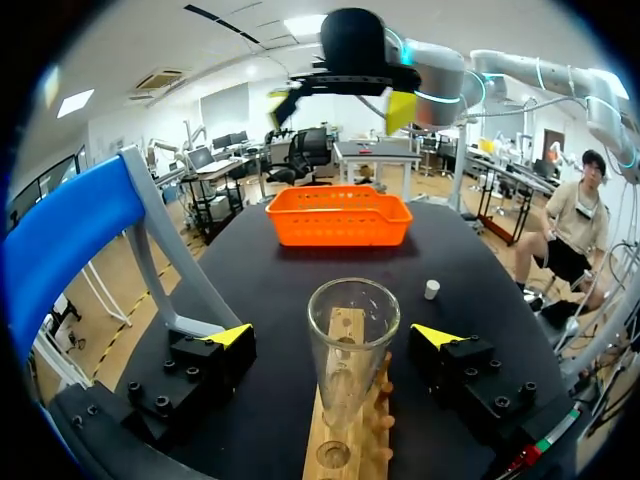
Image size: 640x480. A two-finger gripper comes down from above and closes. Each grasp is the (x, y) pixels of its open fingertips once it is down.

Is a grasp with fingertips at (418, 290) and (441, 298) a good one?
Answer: Yes

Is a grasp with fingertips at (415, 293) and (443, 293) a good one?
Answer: Yes

